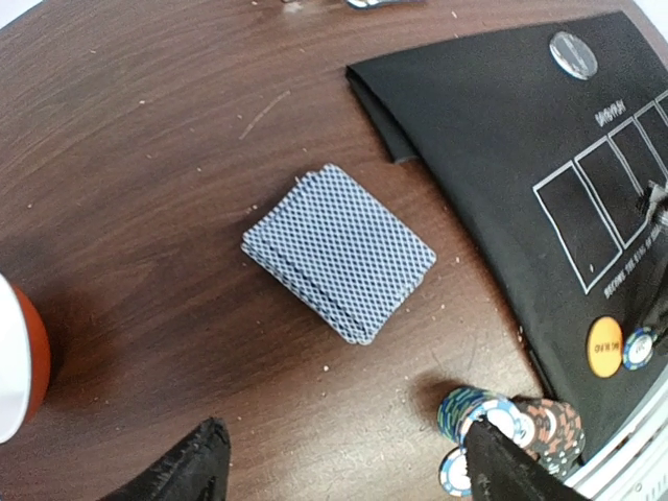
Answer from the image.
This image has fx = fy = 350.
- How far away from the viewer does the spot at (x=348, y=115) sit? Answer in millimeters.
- 248 mm
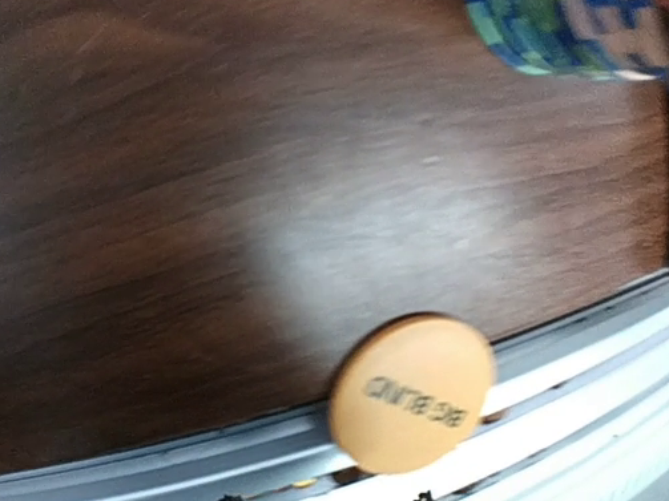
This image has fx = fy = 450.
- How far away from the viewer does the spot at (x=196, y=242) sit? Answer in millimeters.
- 88 mm
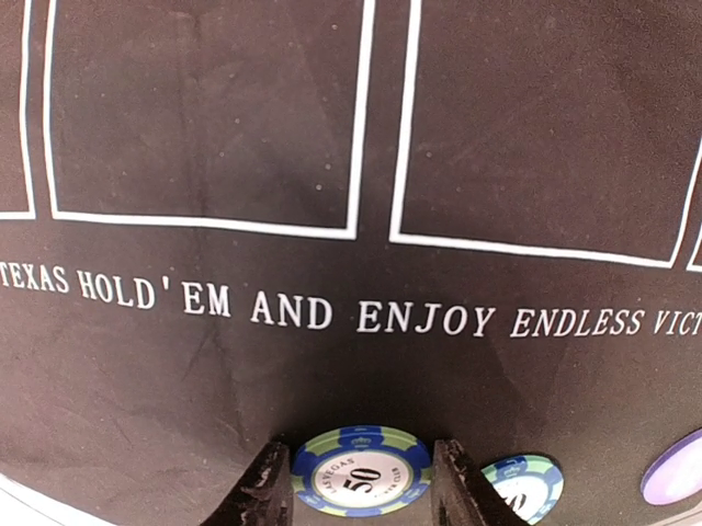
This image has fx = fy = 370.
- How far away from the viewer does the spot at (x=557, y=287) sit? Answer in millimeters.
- 71 mm
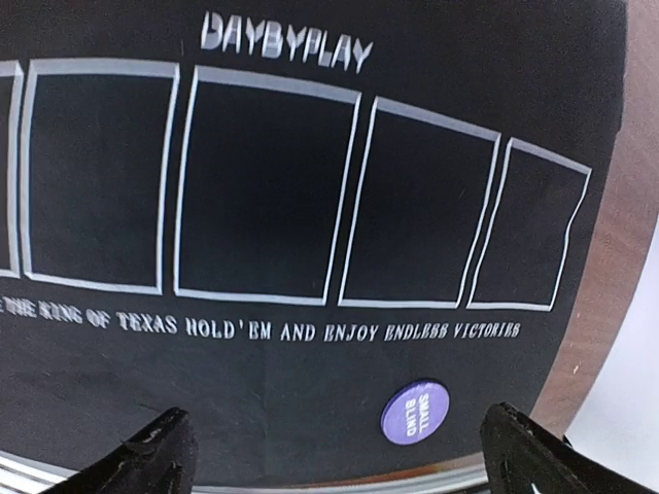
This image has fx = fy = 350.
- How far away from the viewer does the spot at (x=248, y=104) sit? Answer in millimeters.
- 132 mm
